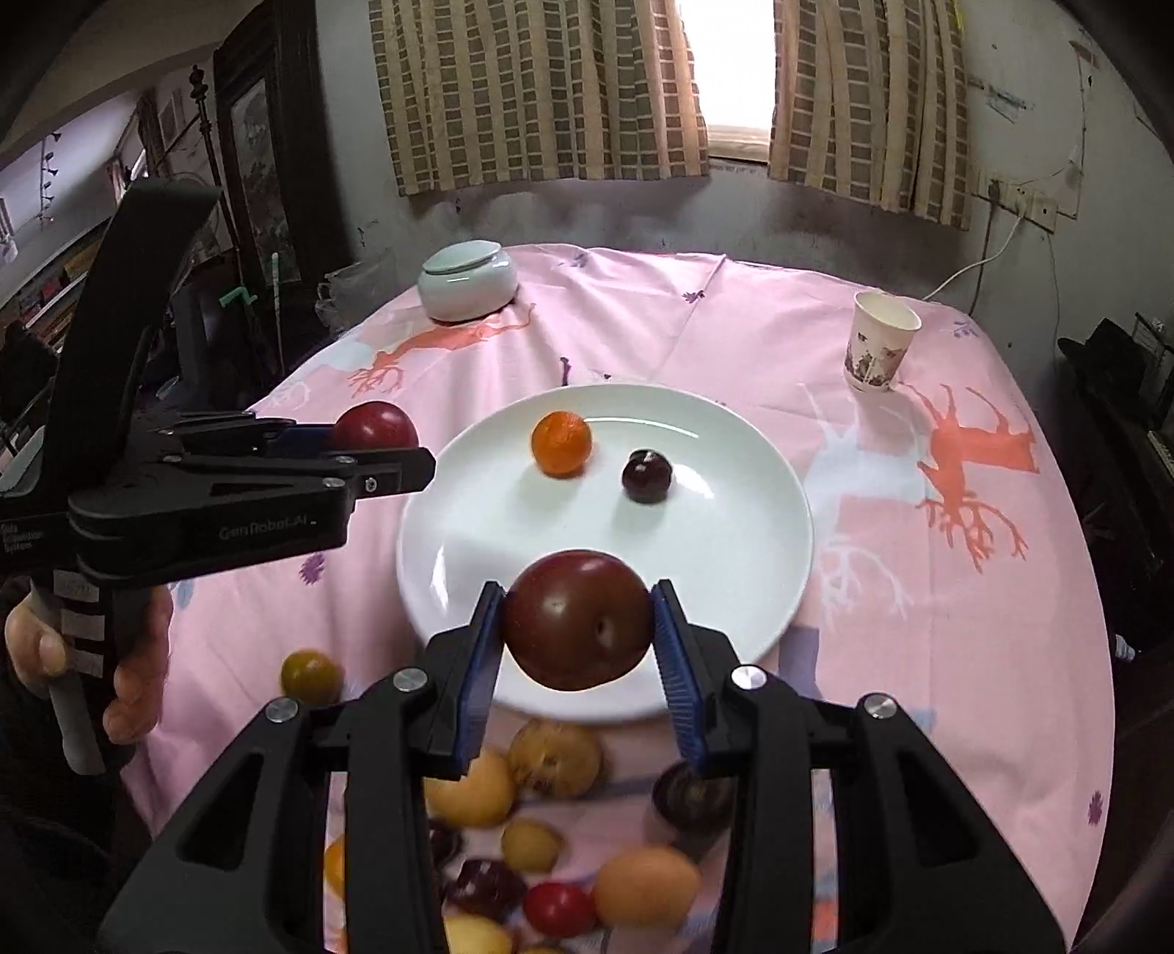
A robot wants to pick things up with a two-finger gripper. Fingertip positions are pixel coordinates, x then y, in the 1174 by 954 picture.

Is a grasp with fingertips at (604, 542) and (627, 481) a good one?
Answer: No

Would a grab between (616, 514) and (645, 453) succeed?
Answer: Yes

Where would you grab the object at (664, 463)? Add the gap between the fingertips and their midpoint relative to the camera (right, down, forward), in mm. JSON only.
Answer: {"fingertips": [[608, 485], [685, 484]], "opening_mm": 53, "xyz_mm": [44, 4, 305]}

